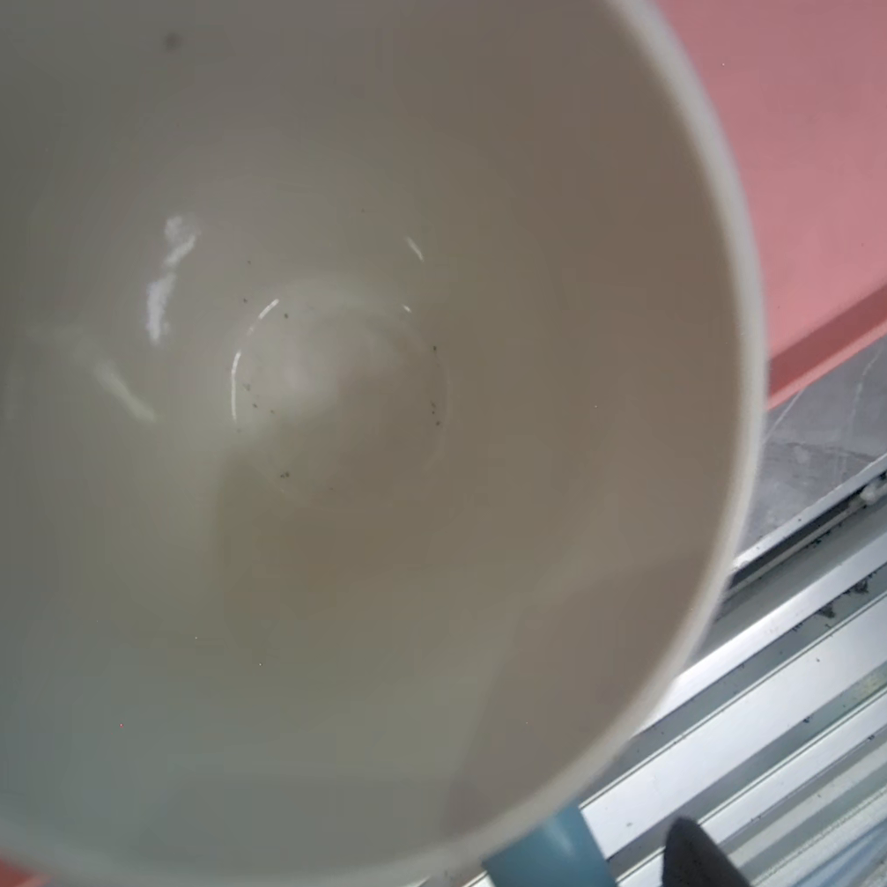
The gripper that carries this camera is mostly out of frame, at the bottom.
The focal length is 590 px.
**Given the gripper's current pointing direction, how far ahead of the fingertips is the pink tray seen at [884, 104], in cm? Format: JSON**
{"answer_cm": 12.5}

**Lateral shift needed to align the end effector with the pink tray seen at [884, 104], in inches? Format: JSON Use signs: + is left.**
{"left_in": -4.3}

